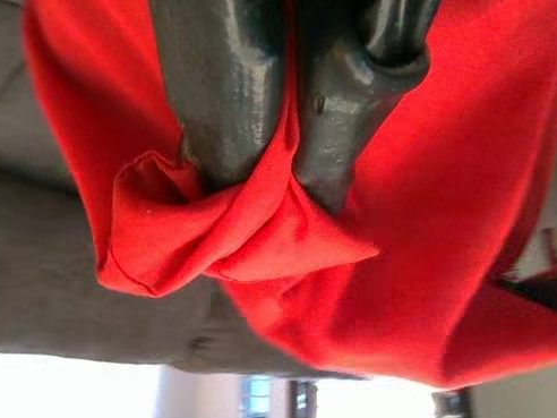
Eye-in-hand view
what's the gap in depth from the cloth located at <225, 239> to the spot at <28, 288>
39.7 centimetres
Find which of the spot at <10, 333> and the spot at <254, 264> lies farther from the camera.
The spot at <10, 333>
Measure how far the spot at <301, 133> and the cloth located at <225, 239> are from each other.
1.9 centimetres
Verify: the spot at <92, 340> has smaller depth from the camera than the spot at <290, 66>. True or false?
False
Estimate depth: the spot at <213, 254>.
6.9 centimetres
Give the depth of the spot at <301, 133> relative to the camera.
6.2 centimetres
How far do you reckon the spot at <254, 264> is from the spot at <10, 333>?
49.9 centimetres
